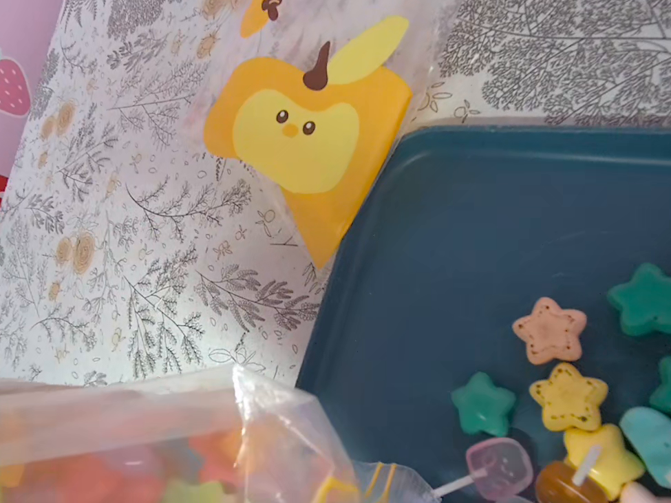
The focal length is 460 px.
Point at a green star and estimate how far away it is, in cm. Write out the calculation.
Pixel: (485, 404)
Opposite edges: (474, 433), (488, 376)
Span in the image = sqrt((488 - 474)^2 + (433 - 376)^2) = 59 px
True span: about 2.3 cm
Distance = focal length * true span / span in the image = 460 * 2.3 / 59 = 17.9 cm
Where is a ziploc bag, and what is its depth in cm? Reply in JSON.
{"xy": [325, 51], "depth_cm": 25.7}
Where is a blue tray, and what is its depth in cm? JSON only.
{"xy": [504, 217], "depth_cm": 20.8}
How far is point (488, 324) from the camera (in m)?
0.20
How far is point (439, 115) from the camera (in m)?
0.24
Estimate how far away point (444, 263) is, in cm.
22.1
